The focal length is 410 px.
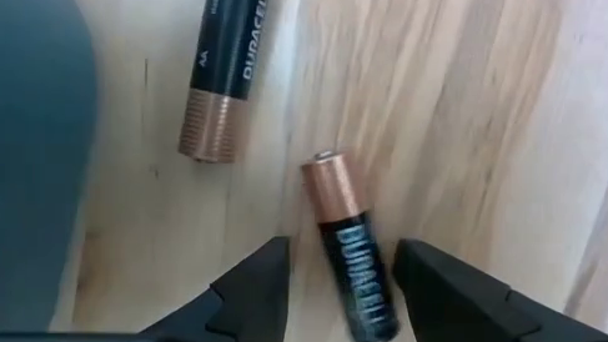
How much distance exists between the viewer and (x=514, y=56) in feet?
0.315

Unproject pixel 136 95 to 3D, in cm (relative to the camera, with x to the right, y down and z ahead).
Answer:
(-4.2, -1.9, 10.4)

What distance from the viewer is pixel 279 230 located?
0.344ft

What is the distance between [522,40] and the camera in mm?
96

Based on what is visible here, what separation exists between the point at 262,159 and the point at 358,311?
0.148ft

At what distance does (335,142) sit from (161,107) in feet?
0.147

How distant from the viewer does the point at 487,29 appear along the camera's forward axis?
0.315 feet

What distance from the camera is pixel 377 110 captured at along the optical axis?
100mm

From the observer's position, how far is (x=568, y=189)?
9.8 cm

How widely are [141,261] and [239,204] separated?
3.2 centimetres

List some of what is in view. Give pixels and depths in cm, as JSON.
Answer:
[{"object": "desk", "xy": [468, 101], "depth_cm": 9.8}, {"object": "coppery battery", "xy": [351, 250], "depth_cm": 9.7}]

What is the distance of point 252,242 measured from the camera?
0.105 metres

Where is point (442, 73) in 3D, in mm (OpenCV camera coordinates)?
(33, -23, 98)

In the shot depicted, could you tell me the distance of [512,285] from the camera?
0.101 meters

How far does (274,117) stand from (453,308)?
0.060 m
